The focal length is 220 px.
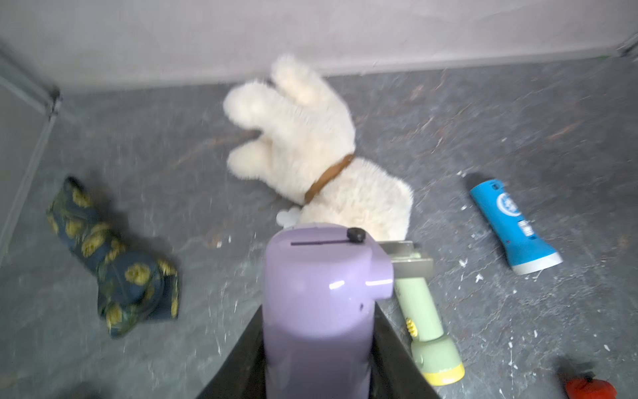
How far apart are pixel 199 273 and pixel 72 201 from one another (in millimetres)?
176

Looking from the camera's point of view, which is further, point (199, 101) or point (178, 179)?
point (199, 101)

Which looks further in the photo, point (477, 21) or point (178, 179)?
point (477, 21)

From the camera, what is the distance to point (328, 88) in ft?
0.913

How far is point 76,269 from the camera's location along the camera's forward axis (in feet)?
0.922

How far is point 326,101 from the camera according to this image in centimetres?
26.9

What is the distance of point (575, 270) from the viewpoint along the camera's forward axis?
0.300m

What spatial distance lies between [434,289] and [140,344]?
356 millimetres

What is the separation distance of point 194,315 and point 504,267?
401 mm

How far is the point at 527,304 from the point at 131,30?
0.671m

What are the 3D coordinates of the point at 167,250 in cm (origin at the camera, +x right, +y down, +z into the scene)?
(-19.9, 7.4, 29.3)

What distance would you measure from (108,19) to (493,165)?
2.056ft

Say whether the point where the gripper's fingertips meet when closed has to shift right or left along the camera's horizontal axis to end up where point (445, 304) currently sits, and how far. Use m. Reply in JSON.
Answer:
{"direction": "right", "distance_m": 0.158}

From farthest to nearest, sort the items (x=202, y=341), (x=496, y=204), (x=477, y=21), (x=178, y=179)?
(x=477, y=21)
(x=178, y=179)
(x=496, y=204)
(x=202, y=341)

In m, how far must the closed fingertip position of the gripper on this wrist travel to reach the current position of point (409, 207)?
0.199

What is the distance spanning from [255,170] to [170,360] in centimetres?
22.4

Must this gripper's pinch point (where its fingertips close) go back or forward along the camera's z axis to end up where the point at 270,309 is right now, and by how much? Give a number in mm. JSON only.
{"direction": "back", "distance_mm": 28}

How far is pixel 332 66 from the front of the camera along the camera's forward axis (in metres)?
0.436

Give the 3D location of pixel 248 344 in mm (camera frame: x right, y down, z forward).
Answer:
(-23, 48, 75)

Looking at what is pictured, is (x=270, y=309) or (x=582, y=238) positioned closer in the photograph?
(x=270, y=309)

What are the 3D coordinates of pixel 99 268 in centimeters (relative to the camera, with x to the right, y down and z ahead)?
(-24.7, 8.3, 25.1)

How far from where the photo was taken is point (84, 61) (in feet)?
1.244

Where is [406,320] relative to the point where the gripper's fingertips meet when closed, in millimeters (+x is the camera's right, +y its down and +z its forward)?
(99, 86, 156)

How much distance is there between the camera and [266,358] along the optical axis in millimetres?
72

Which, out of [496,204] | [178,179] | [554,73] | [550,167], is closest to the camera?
[496,204]

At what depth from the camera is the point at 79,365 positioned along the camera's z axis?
246mm

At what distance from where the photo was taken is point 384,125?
1.240 feet
